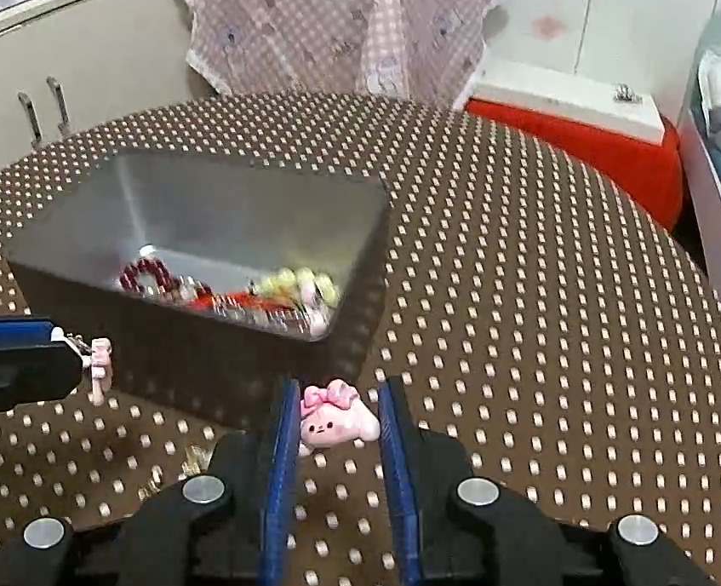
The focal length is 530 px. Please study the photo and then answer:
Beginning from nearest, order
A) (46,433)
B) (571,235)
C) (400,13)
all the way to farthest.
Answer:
1. (46,433)
2. (571,235)
3. (400,13)

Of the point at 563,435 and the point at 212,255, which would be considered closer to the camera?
the point at 563,435

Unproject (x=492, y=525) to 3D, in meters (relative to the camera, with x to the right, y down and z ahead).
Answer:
(0.020, 0.035, 0.073)

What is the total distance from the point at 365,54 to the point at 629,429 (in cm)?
86.8

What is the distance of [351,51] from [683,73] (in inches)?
43.35

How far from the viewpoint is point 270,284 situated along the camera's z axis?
25.8 cm

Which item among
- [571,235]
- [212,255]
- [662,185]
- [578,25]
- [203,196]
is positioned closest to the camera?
[203,196]

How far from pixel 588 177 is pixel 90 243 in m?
0.33

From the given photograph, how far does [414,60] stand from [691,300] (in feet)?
2.83

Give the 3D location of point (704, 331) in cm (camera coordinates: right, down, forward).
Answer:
(19.3, 2.4, 24.9)

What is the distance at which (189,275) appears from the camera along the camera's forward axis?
271 millimetres

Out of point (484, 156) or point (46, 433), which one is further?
point (484, 156)

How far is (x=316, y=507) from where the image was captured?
18.2 cm

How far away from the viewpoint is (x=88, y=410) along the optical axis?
0.21 m

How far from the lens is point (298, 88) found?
104.8 centimetres

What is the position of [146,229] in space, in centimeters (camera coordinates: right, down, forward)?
(-11.9, -3.4, 27.4)

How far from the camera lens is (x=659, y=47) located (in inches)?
50.77

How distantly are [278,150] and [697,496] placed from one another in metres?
0.34

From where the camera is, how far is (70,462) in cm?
18.6

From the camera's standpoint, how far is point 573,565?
0.219 feet

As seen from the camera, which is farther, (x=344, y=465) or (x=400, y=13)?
(x=400, y=13)

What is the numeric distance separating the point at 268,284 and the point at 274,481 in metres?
0.18

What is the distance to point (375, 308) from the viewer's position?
0.774 feet
